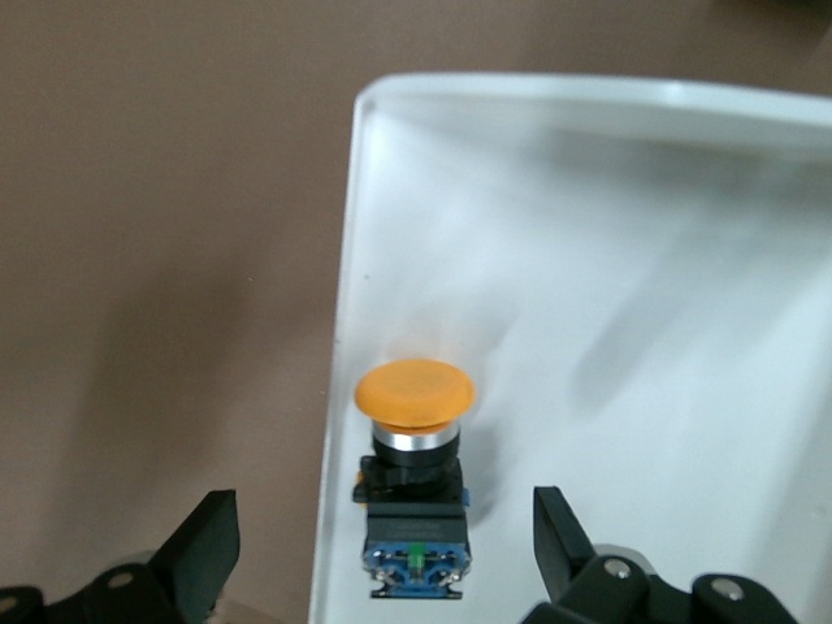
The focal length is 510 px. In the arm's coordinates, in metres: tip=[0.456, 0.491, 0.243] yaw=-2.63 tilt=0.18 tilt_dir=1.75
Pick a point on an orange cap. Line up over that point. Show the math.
Orange cap: pixel (408, 395)
Where the gripper would land: (386, 492)
Error right in the image ≈ 0.008 m
Error up in the image ≈ 0.032 m
Image right, in the arm's axes = (cos(yaw), sin(yaw)) = (cos(-2.63), sin(-2.63)) = (-0.872, -0.490)
Image up, in the arm's axes = (-sin(yaw), cos(yaw)) = (0.490, -0.872)
Move = error right × image right + error up × image up = 0.008 × (-0.872, -0.490) + 0.032 × (0.490, -0.872) = (0.009, -0.032) m
Goal = tip + move = (0.456, 0.491) + (0.009, -0.032) = (0.465, 0.459) m
Length of the move = √(0.009² + (-0.032)²) = 0.033 m
Lined up to begin with (within 0.02 m)? 0.033 ≥ 0.02, so no
